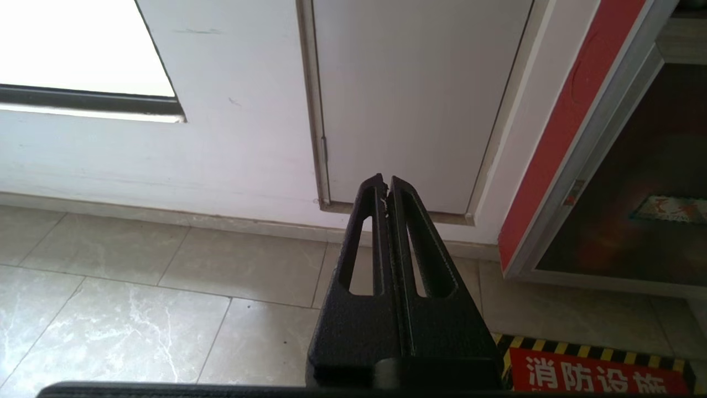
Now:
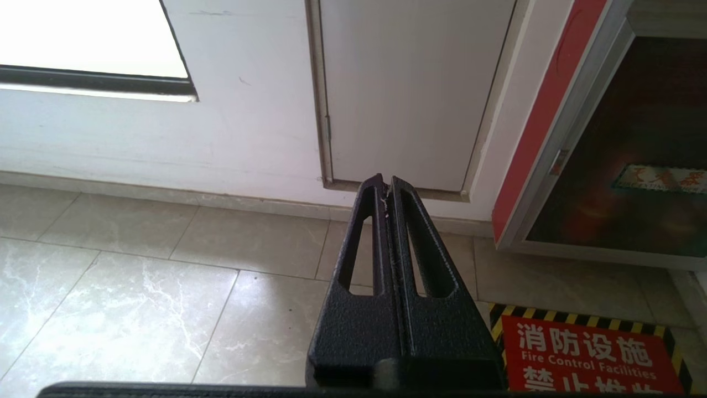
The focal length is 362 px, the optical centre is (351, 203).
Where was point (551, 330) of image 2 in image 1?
[563, 364]
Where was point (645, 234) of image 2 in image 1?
[665, 264]
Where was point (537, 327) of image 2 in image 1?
[548, 361]
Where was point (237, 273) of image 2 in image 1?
[229, 301]
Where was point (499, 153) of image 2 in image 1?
[507, 177]
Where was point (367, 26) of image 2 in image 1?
[366, 45]
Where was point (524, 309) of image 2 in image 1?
[533, 340]
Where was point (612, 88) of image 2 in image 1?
[635, 117]
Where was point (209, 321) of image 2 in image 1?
[199, 355]
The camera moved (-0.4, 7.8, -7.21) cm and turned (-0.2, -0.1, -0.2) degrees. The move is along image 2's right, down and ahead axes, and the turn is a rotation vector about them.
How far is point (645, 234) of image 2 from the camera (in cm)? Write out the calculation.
Same point in image 1: (665, 264)
Lens distortion: small
Corrected for the turn = (665, 264) rotated by (0.2, 0.1, 0.2) degrees = (666, 264)
Disparity in y = 264 − 234 = 30 px
Pixels from centre = 264 − 203 = 61 px
Depth = (focal length × move down − pixels from centre × move ahead) ÷ disparity = (362 × 7.8 − 61 × (-7.21)) ÷ 30 = (2823.6 − (-439.81)) ÷ 30 = 3263.41 ÷ 30 = 108.8 cm
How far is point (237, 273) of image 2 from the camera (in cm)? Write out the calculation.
Same point in image 1: (229, 301)
Lens distortion: small
Corrected for the turn = (229, 301) rotated by (0.2, 0.1, 0.2) degrees = (229, 299)
Disparity in y = 299 − 273 = 26 px
Pixels from centre = 299 − 203 = 96 px
Depth = (focal length × move down − pixels from centre × move ahead) ÷ disparity = (362 × 7.8 − 96 × (-7.21)) ÷ 26 = (2823.6 − (-692.16)) ÷ 26 = 3515.76 ÷ 26 = 135.2 cm
